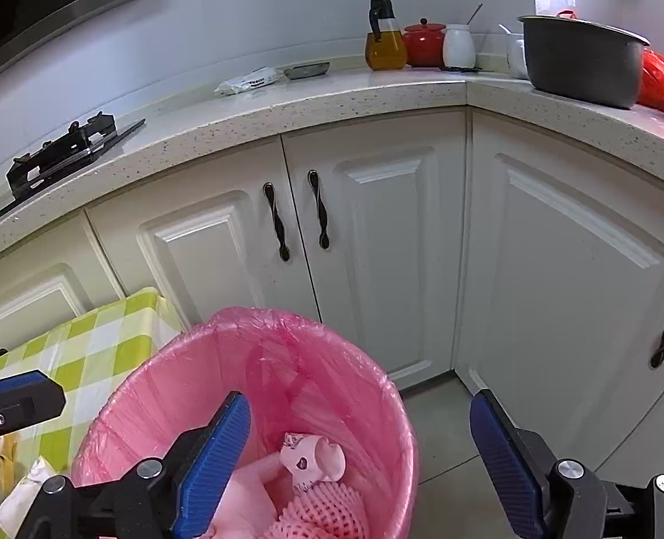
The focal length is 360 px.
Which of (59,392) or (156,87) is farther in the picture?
(156,87)

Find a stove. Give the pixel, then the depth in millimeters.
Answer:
(72,146), 526 millimeters

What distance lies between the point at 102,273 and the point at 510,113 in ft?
1.999

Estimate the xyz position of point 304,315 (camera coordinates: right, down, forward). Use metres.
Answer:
(-0.049, 0.080, 0.627)

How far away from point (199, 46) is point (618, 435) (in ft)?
3.963

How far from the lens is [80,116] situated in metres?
0.759

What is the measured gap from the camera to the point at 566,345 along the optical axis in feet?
1.421

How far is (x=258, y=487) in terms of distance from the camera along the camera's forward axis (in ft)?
1.000

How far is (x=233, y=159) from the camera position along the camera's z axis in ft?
1.479

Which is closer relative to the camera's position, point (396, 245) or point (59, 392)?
point (59, 392)

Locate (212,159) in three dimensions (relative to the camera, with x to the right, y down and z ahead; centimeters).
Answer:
(-15.8, -14.7, 44.1)

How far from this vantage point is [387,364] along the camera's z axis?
774mm

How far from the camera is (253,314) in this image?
0.903ft

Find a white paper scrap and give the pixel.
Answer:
(23, 496)

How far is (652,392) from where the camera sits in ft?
0.918

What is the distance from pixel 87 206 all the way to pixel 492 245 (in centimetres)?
63.2

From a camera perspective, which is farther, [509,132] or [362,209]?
[362,209]

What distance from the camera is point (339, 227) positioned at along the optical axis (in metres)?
0.556

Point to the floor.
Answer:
[451,446]

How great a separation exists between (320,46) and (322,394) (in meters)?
0.947
